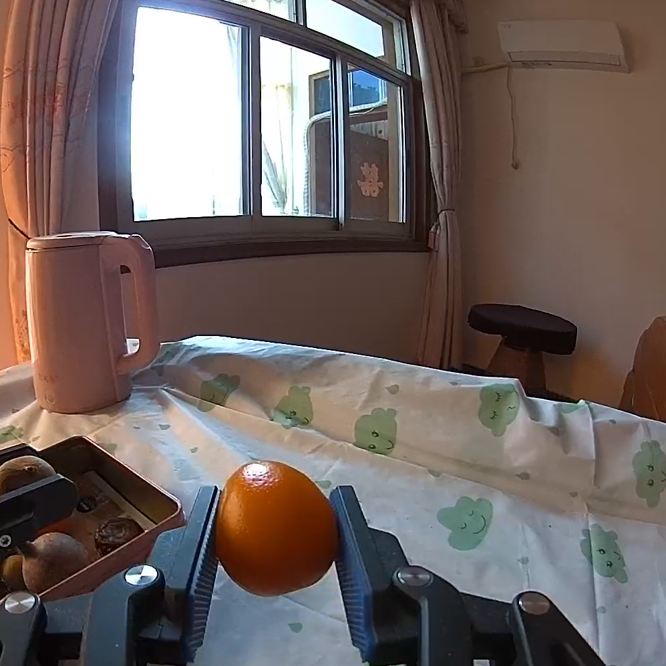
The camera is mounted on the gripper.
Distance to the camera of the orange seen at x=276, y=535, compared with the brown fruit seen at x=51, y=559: closer.
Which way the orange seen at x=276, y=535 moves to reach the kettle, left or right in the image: left.
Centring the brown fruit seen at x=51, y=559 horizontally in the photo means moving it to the right.
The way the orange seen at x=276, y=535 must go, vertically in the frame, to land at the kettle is up.
